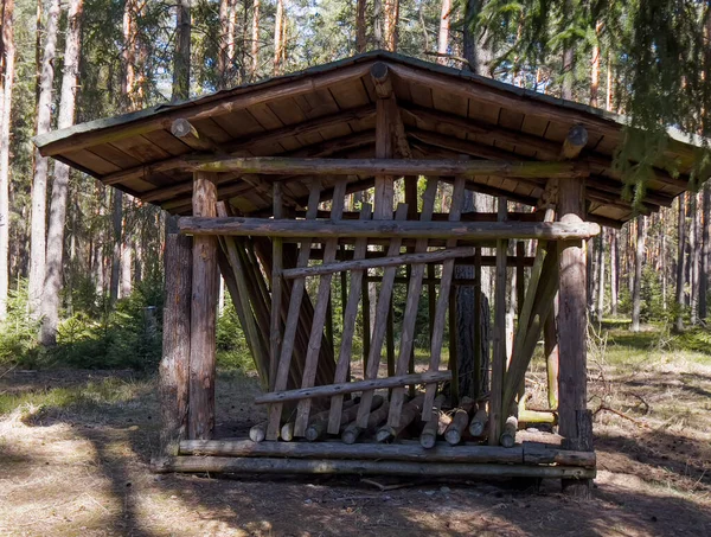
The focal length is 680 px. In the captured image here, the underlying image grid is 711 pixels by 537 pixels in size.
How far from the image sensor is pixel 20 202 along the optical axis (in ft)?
112

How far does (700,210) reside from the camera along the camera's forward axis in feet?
102

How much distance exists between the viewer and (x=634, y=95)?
4375mm

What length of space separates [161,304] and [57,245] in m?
4.20

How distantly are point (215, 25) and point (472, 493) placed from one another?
459 inches

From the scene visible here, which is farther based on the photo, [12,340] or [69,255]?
[69,255]

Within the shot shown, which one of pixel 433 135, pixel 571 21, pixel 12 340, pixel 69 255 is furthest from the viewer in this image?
pixel 69 255

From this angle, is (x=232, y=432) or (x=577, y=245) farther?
(x=232, y=432)

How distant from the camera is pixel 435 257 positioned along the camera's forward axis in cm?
650

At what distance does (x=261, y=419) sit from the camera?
952 centimetres

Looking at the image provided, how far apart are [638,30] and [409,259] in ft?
9.45

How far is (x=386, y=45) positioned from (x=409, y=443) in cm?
1298

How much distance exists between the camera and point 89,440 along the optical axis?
25.7ft

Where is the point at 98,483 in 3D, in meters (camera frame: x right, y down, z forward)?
(-2.28, 1.91, 6.07)

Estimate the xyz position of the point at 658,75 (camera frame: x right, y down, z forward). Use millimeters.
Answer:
(1864, -1189, 4207)

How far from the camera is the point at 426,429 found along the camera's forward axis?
20.8ft

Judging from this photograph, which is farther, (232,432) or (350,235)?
(232,432)

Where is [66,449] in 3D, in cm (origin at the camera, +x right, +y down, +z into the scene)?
(-309, 194, 731)

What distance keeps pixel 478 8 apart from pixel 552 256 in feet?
8.57

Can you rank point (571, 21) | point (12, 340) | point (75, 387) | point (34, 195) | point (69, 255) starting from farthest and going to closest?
point (69, 255) → point (34, 195) → point (12, 340) → point (75, 387) → point (571, 21)

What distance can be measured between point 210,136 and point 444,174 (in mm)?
2367

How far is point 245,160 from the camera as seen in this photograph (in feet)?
22.1

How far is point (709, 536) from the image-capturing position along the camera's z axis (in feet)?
16.8
